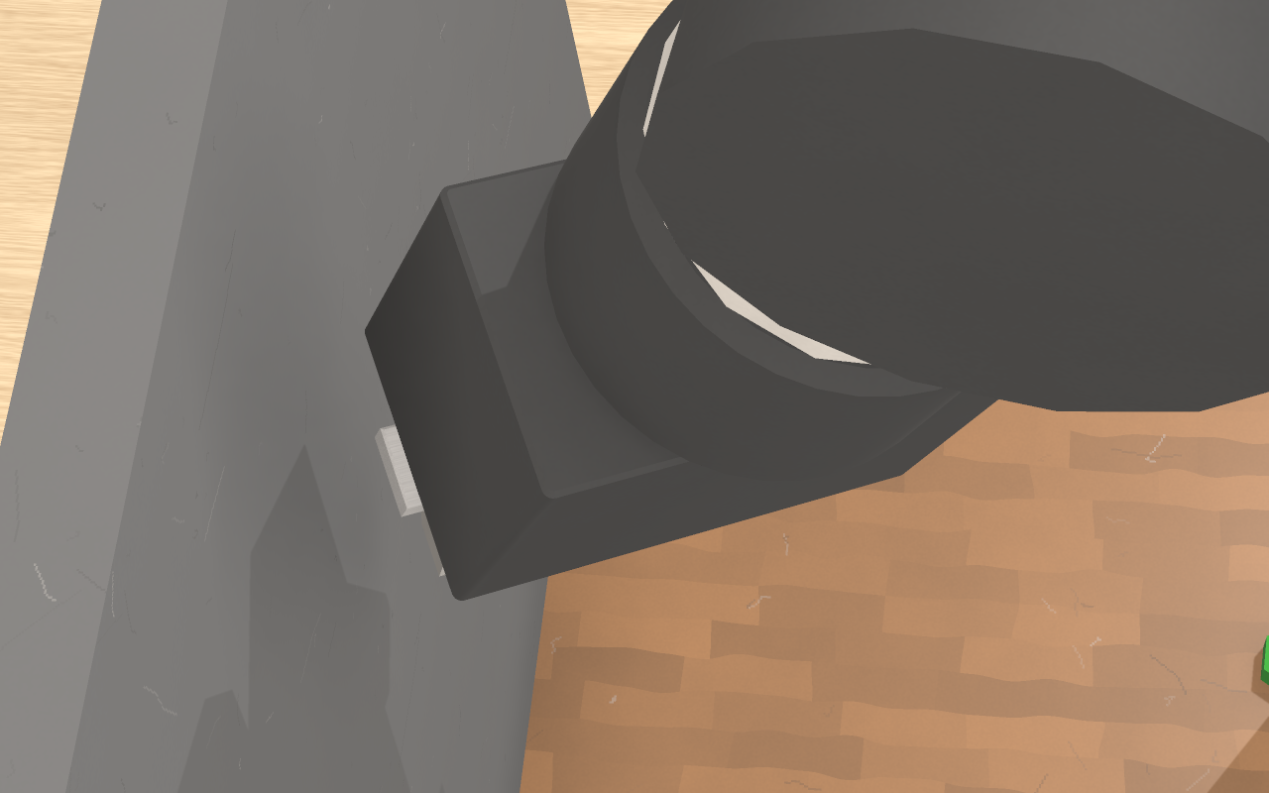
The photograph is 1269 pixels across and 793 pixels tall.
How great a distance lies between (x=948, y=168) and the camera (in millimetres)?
279

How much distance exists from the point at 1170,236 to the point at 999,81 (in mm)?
30

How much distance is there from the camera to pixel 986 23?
25.6 centimetres

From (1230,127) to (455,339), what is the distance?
178 millimetres

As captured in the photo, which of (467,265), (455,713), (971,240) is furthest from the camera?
(455,713)

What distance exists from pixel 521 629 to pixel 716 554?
6.4 centimetres

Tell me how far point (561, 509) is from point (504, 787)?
0.991 ft

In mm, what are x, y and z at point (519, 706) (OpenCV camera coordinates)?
(-30, 81, 706)

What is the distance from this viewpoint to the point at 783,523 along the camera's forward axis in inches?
29.13

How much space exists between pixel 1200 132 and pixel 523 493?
0.16 metres

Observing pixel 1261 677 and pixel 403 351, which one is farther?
pixel 1261 677

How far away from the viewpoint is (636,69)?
1.206ft

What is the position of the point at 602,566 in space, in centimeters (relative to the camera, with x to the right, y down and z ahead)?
(-0.9, 4.7, 74.0)

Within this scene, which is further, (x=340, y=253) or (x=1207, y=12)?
(x=340, y=253)

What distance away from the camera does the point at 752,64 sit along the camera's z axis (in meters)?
0.27

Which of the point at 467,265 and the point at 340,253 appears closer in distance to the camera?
the point at 467,265

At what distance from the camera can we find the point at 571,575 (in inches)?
29.12

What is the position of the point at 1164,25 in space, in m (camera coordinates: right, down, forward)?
(0.051, -0.035, 0.257)

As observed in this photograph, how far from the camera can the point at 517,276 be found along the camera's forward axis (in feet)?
1.32

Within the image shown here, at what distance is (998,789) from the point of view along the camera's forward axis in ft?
2.30

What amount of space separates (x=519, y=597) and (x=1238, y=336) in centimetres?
41.8

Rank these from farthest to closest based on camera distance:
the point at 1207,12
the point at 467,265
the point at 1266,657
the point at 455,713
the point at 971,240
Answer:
the point at 1266,657, the point at 455,713, the point at 467,265, the point at 971,240, the point at 1207,12

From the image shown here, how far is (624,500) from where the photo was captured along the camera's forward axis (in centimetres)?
41.2
